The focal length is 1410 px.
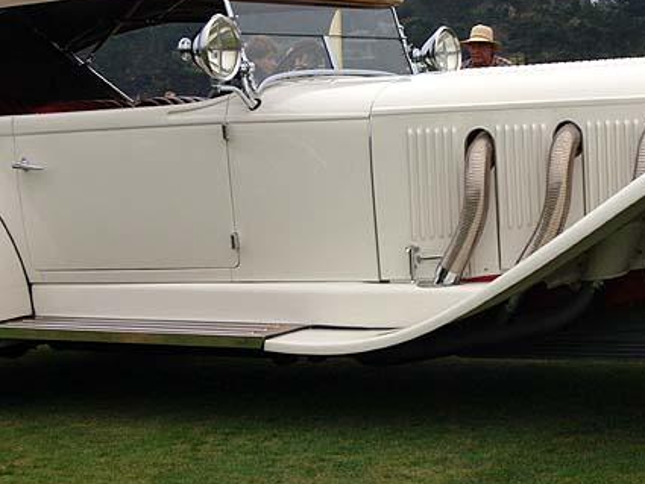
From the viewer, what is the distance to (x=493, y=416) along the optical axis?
520 centimetres

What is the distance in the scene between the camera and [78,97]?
6.77 metres

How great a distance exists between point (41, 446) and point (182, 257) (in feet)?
2.98

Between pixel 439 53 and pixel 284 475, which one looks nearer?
pixel 284 475

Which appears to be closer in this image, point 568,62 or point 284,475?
point 284,475

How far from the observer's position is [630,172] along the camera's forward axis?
4870 millimetres

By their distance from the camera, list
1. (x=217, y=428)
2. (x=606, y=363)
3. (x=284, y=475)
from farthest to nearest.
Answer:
1. (x=606, y=363)
2. (x=217, y=428)
3. (x=284, y=475)

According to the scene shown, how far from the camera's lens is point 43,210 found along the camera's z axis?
5828 millimetres

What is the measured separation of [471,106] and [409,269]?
0.64m

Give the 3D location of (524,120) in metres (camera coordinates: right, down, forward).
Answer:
(0.73, -0.44, 5.05)

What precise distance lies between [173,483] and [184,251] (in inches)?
51.0

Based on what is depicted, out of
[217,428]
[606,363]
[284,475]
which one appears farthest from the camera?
[606,363]

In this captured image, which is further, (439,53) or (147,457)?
(439,53)

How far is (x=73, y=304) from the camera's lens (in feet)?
19.1

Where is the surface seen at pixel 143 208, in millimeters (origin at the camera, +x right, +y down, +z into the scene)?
(-693, -130, 5603)

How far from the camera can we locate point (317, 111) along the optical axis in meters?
5.28

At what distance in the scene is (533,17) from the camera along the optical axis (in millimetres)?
13159

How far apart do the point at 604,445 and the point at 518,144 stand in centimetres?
115

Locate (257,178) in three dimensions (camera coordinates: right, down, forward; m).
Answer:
(-0.24, -0.24, 5.36)

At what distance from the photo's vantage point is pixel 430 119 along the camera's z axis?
5157mm

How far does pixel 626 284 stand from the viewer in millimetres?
5038

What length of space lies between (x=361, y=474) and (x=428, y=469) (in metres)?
0.21

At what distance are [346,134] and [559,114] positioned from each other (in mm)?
789
